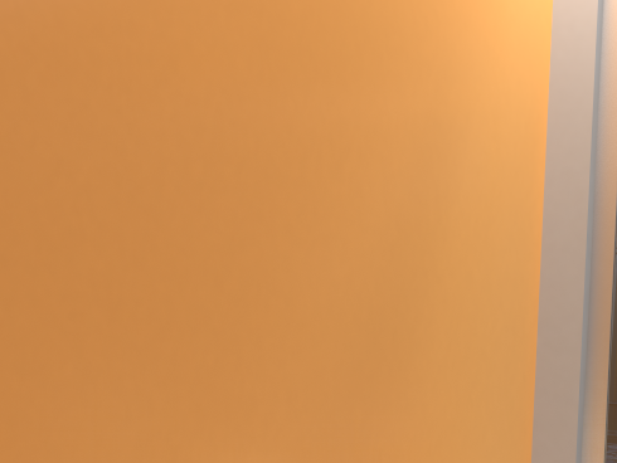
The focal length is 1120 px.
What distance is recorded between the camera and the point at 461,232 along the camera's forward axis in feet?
13.7

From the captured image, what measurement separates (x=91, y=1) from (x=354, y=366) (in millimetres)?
1508

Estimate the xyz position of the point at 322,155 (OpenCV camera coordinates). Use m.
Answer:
(0.04, -0.22, 3.30)

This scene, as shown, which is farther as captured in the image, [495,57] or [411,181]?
[495,57]

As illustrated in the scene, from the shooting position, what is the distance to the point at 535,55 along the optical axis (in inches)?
191

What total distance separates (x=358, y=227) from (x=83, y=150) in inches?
49.5

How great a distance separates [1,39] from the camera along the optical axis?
87.3 inches

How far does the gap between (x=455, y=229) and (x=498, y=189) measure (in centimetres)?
45

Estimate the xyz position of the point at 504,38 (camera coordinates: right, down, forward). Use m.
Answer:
(0.78, -0.76, 4.53)

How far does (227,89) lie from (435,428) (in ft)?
5.54

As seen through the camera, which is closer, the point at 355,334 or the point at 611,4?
the point at 355,334

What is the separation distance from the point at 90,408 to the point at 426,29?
79.9 inches

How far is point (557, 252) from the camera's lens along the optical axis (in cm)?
492

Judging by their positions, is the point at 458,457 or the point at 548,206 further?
the point at 548,206

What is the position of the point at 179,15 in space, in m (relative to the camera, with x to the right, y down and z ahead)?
(-0.31, -0.51, 2.71)

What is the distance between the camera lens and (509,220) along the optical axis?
15.1 feet

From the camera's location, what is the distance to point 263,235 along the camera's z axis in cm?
302

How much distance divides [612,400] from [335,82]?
225 centimetres

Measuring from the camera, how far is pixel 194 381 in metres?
2.75

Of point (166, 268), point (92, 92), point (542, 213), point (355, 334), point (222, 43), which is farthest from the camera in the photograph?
point (542, 213)

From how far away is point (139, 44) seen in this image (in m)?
2.58

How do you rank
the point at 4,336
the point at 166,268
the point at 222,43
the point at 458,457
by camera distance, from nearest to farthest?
the point at 4,336
the point at 166,268
the point at 222,43
the point at 458,457

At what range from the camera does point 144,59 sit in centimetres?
259
